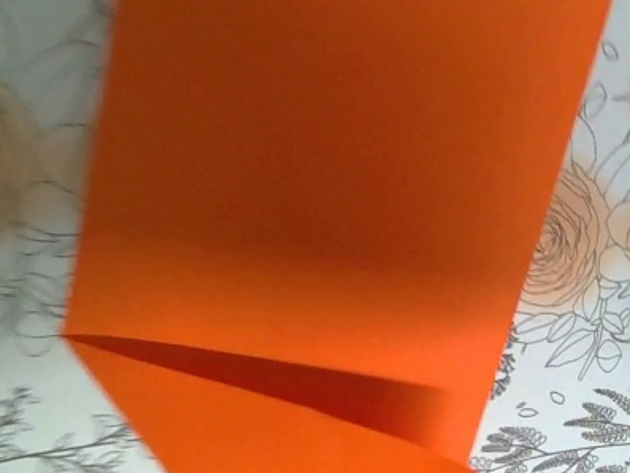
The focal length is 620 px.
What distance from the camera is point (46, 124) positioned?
0.138 metres

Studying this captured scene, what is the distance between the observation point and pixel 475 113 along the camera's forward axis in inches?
5.20

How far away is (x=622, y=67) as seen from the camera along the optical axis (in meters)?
0.170

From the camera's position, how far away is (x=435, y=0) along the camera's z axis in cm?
13.0

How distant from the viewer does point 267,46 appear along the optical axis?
0.445ft

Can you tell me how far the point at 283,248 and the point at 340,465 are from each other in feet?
0.168

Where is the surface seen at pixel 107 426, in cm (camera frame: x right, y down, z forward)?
(-4.8, 4.4, 14.3)

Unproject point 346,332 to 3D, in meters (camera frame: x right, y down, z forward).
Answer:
(0.007, 0.022, 0.140)

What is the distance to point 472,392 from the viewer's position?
0.140 m

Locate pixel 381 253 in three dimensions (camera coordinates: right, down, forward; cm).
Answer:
(1.5, 0.4, 13.8)

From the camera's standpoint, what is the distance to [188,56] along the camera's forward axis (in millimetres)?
137

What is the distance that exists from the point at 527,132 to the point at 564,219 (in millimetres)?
46

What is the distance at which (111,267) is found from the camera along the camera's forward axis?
14.0cm

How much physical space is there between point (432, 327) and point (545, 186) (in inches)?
1.58

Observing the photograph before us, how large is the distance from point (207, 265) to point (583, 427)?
0.392ft

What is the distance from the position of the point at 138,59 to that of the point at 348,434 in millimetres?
93

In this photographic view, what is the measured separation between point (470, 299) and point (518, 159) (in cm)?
3.2

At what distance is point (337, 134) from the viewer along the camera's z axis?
0.136 metres
